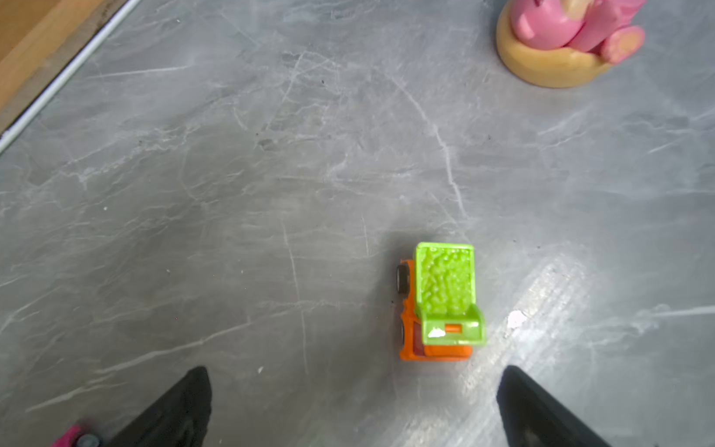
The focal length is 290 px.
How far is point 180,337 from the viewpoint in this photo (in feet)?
0.506

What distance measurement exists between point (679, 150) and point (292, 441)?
23.8 cm

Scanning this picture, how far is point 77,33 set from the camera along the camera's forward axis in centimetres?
16.9

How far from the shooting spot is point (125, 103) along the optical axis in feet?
0.571

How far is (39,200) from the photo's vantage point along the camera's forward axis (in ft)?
0.556

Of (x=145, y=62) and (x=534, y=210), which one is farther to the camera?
(x=145, y=62)

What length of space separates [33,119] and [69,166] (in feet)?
0.133

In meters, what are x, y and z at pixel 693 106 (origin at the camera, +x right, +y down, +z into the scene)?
(0.176, -0.058, 0.153)

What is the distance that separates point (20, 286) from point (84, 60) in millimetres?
130

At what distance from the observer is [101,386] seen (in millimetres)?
153

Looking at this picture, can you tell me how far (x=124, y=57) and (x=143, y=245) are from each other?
112 millimetres

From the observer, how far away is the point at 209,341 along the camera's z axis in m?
0.153

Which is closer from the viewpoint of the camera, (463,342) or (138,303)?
(463,342)

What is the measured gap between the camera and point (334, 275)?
15.3 centimetres

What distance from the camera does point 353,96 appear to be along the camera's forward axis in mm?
166

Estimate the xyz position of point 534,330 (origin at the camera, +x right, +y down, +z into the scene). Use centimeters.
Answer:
(8.6, 4.8, 14.4)

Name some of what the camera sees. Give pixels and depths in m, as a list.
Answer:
- truck [444, 304]: 0.121 m
